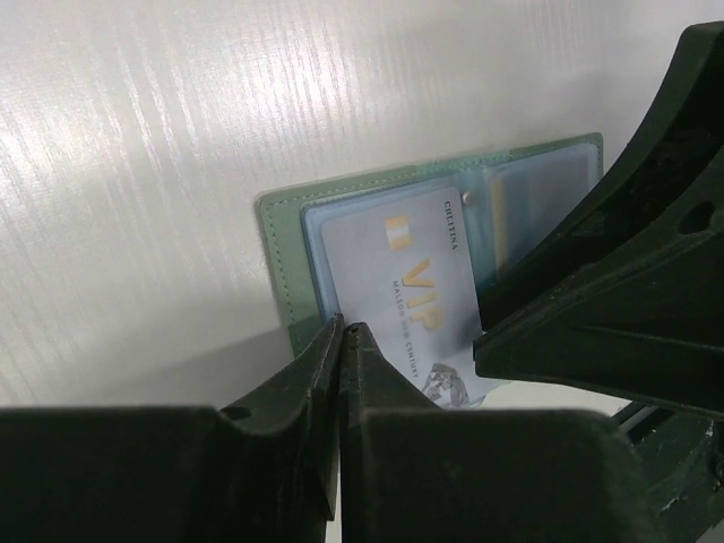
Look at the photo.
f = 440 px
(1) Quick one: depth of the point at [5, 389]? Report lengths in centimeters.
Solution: ~11.6 centimeters
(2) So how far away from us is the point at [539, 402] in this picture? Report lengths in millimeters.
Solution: ~218 millimeters
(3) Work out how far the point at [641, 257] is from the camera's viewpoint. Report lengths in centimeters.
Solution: ~11.9 centimeters
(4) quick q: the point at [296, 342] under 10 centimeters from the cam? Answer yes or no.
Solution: No
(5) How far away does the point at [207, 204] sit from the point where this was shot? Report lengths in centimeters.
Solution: ~13.1 centimeters
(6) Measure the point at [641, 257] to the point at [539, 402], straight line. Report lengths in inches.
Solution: ~4.8 inches
